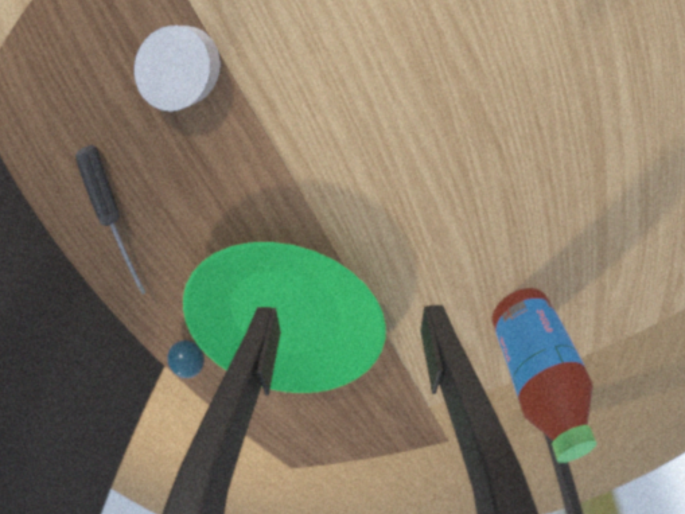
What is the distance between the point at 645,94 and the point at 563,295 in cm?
19.4

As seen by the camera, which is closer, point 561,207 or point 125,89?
point 125,89

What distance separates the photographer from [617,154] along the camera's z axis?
211 mm

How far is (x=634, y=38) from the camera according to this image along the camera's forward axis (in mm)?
160

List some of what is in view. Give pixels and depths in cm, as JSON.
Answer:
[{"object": "screwdriver", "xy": [102, 198], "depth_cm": 23.8}, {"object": "ball", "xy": [186, 358], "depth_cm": 31.5}, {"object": "cap", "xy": [176, 67], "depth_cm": 18.5}, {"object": "plate", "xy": [307, 304], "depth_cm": 30.0}, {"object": "bottle", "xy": [545, 372], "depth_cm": 21.4}]

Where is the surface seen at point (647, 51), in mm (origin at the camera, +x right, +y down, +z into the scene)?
(227, -154, 163)

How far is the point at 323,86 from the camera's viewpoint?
0.21 meters

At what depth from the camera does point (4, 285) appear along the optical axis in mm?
415

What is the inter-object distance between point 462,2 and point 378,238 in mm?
179

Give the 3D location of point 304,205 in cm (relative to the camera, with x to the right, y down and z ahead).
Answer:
(-2.7, -3.7, 25.4)

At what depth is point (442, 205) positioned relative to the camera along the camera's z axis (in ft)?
0.82

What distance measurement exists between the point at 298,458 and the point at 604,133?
0.56 m

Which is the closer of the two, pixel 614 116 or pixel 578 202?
pixel 614 116

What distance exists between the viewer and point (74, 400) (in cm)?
48.2

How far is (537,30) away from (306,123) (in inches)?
6.64

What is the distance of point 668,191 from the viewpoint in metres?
0.22

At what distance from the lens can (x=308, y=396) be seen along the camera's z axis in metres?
0.38
